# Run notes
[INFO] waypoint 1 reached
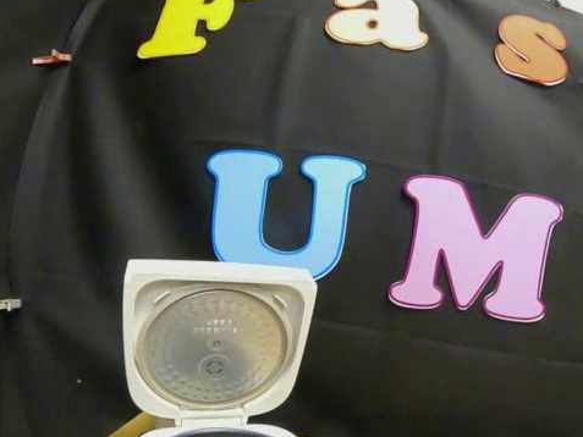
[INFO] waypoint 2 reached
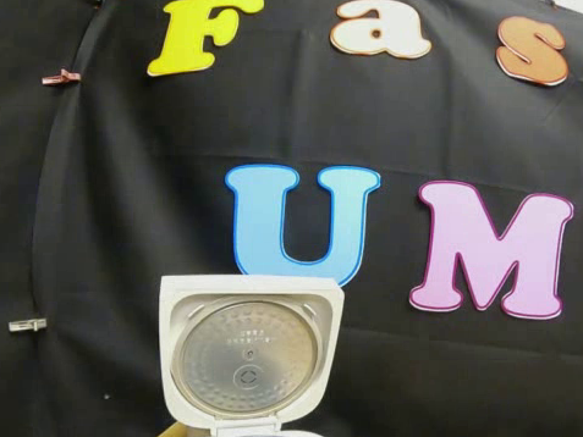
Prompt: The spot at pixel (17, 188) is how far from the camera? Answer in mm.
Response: 810 mm or so.

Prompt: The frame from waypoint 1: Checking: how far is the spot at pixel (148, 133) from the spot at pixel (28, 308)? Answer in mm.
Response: Just about 572 mm.

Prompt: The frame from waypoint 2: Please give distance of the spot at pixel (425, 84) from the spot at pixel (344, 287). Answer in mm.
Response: Roughly 540 mm.

